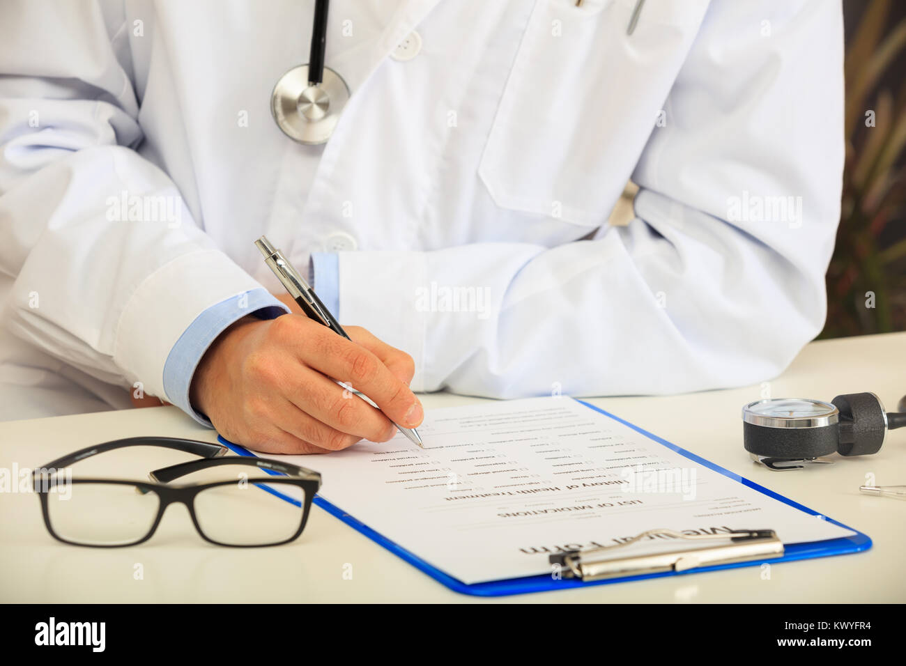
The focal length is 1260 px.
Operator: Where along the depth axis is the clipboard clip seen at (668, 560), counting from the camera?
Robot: 23.0 inches.
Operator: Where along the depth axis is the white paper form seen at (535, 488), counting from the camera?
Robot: 27.0 inches.
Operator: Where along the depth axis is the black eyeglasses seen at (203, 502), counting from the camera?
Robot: 25.8 inches.
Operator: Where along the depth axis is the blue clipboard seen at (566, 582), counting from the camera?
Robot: 22.7 inches.
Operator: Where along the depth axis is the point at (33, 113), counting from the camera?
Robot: 37.9 inches.
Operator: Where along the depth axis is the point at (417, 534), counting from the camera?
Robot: 24.4 inches.
